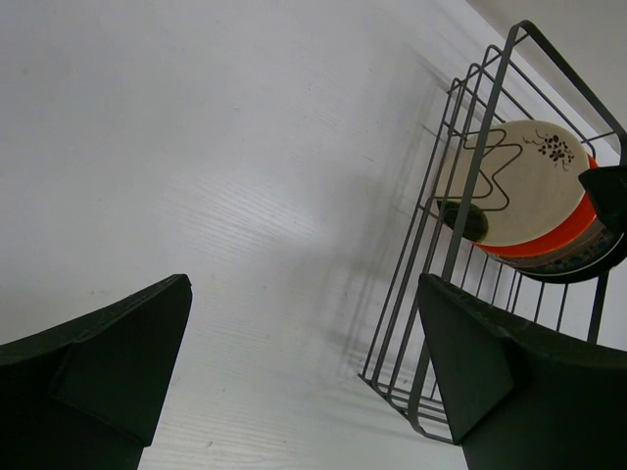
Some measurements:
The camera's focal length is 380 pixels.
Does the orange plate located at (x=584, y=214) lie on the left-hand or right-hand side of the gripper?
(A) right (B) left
(A) right
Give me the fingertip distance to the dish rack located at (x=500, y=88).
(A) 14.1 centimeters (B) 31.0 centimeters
(B) 31.0 centimeters
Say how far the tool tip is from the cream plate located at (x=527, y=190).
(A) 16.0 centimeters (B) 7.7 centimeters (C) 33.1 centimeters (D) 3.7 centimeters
(C) 33.1 centimeters
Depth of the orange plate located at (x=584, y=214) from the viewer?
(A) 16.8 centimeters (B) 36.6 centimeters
(B) 36.6 centimeters
